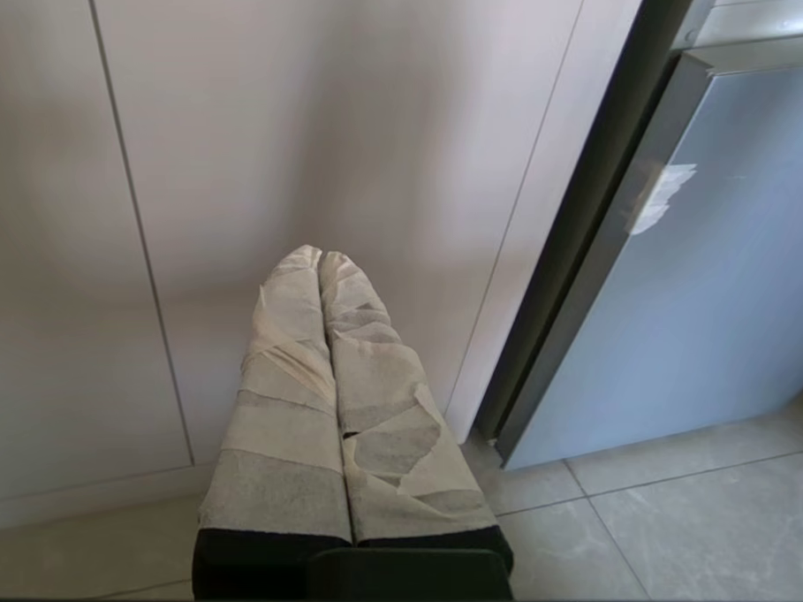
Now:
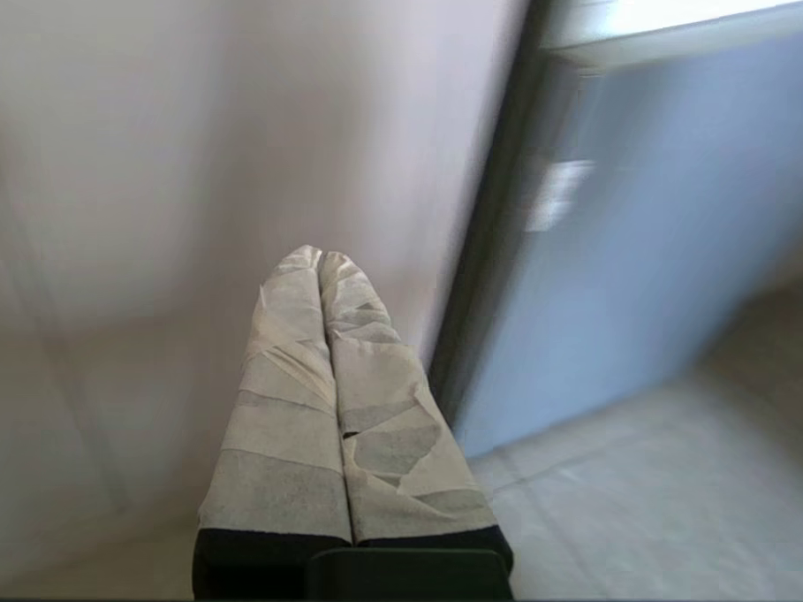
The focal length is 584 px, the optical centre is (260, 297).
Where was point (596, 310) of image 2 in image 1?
[691, 327]
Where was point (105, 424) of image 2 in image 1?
[191, 377]
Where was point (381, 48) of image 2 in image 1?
[504, 35]
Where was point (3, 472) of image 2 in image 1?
[94, 409]
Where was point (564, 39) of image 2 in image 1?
[697, 39]
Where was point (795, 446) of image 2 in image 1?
out of view
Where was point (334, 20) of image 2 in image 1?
[463, 4]
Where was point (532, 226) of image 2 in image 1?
[634, 228]
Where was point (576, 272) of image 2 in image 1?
[674, 283]
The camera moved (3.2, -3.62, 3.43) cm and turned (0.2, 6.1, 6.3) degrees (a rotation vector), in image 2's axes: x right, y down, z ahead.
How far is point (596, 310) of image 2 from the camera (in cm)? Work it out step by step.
In image 1: (691, 327)
Lens distortion: small
With the camera's turn undone = (691, 327) rotated by (-0.2, -6.1, -6.3) degrees = (602, 286)
Parallax in y = 286 - 310 = -24 px
Pixels from centre = 286 - 297 = -11 px
Depth = (focal length * move down - pixels from centre * move ahead) / parallax = (584 * (-3.62) - (-11) * 3.43) / (-24) = (-2114.08 - (-37.73)) / (-24) = -2076.35 / (-24) = 86.5 cm
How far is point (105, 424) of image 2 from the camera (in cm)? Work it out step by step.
In image 1: (191, 377)
Lens distortion: small
With the camera's turn undone = (191, 377) rotated by (-0.2, -6.1, -6.3) degrees = (137, 391)
Parallax in y = 391 - 424 = -33 px
Pixels from centre = 391 - 297 = 94 px
Depth = (focal length * move down - pixels from centre * move ahead) / parallax = (584 * (-3.62) - 94 * 3.43) / (-33) = (-2114.08 - 322.42) / (-33) = -2436.5 / (-33) = 73.8 cm
